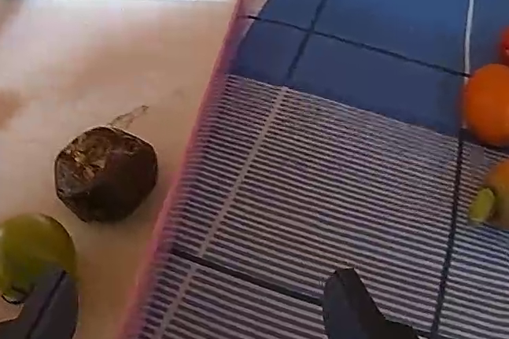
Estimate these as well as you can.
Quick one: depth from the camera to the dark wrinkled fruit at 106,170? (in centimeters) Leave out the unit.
17.7
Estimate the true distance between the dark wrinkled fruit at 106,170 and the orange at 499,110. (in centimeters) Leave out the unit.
17.2
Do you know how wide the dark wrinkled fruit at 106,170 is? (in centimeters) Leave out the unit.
3.8
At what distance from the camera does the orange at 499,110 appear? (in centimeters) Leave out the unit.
18.7
